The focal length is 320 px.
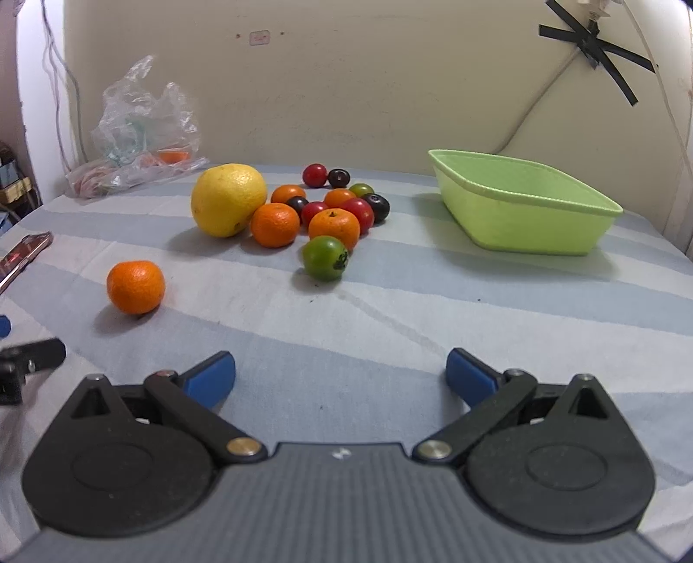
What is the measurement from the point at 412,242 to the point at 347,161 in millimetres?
275

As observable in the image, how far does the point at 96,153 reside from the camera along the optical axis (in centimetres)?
56.4

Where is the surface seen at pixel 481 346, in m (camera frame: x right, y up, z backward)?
(0.076, -0.036, -0.160)

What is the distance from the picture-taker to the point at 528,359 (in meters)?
0.15

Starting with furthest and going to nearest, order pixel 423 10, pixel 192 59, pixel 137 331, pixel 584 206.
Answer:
pixel 192 59 > pixel 423 10 > pixel 584 206 > pixel 137 331

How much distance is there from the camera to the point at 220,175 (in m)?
0.23

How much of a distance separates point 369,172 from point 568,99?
0.33 meters

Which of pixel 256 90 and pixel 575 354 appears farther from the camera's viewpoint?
pixel 256 90

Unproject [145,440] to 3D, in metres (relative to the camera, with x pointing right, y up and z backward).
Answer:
(-0.039, -0.032, -0.050)

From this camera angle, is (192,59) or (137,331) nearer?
(137,331)

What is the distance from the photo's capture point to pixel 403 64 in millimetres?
374

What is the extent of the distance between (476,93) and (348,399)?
0.43 meters

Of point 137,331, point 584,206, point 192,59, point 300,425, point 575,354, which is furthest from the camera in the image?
point 192,59

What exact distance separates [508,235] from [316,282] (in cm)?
15.3

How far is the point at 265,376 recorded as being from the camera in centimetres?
14.7

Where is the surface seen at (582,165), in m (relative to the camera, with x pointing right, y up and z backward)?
(0.377, 0.177, -0.373)

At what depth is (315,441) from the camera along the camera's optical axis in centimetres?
11.9

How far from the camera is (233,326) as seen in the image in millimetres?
176

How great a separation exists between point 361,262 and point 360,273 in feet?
0.05

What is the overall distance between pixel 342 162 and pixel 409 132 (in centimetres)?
11.4

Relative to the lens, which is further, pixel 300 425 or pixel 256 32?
pixel 256 32

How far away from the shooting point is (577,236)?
0.22 m

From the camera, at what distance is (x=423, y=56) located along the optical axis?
1.180 feet
